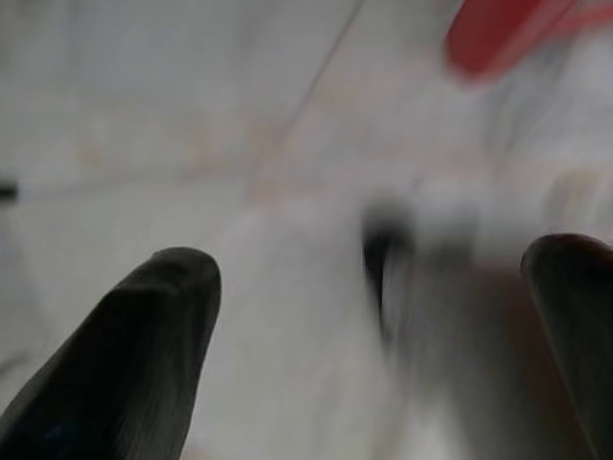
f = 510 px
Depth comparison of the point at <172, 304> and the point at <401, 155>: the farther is the point at <401, 155>.
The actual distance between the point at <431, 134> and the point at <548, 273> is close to 55 cm.
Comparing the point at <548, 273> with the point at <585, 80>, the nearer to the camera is the point at <548, 273>.
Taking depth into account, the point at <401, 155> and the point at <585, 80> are 24 cm apart.
